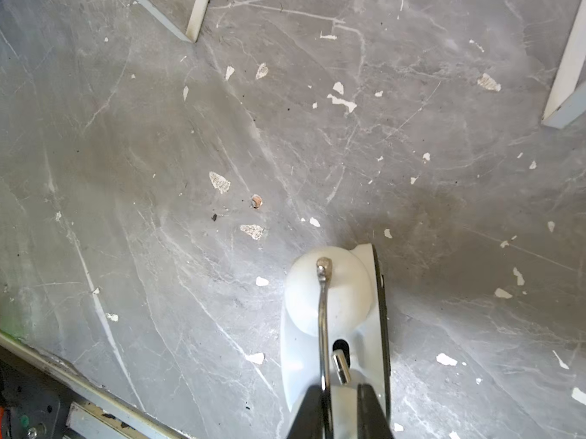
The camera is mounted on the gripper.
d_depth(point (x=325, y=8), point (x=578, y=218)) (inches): 3.0
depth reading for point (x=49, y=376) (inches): 11.5
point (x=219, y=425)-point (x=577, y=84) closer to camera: point (x=577, y=84)
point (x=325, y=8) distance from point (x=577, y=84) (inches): 7.1
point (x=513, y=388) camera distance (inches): 6.2
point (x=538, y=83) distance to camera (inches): 6.6
